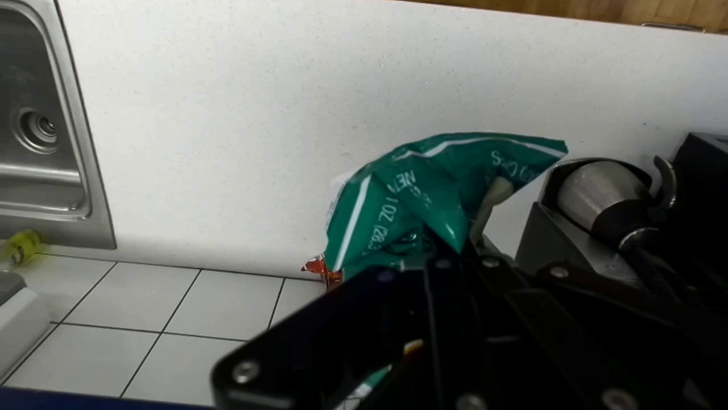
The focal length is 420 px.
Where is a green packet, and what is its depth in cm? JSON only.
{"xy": [418, 189], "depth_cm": 13.5}
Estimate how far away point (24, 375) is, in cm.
66.8
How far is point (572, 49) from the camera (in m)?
0.715
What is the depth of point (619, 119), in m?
0.764
